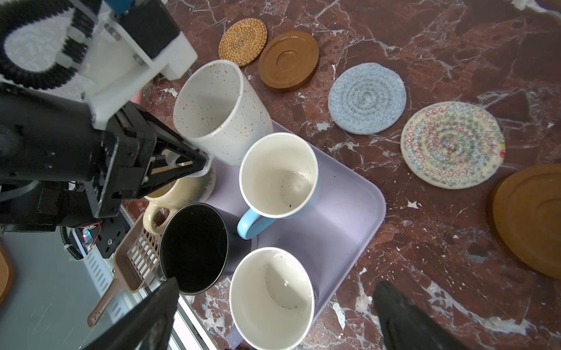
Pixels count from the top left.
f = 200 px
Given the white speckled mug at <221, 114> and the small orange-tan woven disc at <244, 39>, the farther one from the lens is the small orange-tan woven disc.
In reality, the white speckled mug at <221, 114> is 10 cm wide.
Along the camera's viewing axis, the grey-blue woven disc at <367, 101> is 29 cm out.
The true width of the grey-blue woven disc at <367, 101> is 11 cm.
